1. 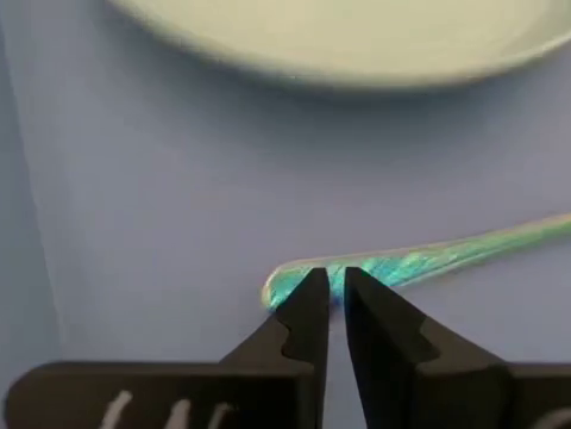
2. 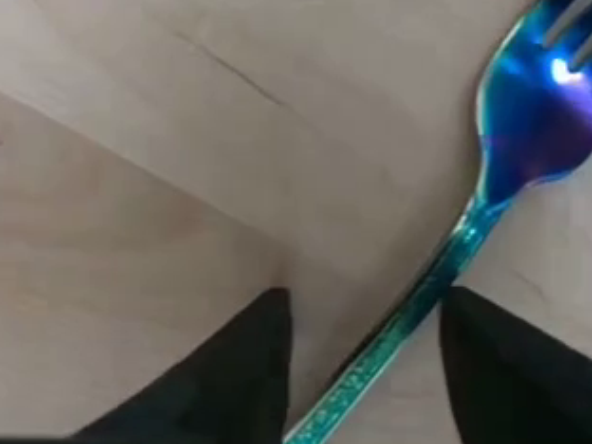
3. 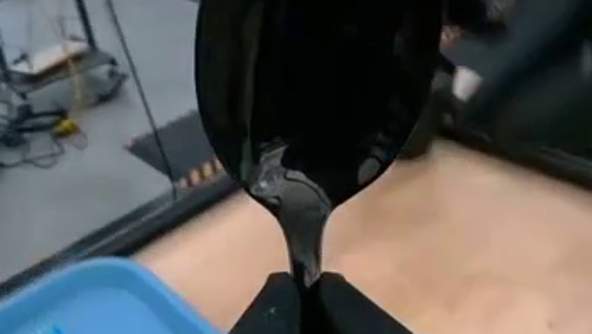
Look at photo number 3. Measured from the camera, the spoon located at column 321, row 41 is 0.108 m away.
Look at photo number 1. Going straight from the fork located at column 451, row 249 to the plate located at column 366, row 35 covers 0.095 m.
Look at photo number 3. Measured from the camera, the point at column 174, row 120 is 2.571 m away.
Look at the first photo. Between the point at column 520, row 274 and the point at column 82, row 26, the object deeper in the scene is the point at column 82, row 26.
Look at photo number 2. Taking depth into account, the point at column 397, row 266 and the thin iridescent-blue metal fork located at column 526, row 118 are 0.036 m apart.
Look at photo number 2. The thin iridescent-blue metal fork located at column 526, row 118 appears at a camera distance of 0.109 m.
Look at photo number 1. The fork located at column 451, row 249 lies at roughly 0.130 m from the camera.
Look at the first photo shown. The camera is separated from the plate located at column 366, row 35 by 0.159 m.
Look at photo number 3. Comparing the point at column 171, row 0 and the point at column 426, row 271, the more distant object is the point at column 171, row 0.
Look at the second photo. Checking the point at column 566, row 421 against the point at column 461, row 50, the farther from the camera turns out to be the point at column 461, row 50.
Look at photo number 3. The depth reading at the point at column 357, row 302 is 0.092 m.
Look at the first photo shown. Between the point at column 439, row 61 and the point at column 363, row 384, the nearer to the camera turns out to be the point at column 363, row 384.
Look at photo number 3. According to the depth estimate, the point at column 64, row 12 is 3.364 m from the camera.
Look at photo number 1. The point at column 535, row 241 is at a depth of 0.134 m.
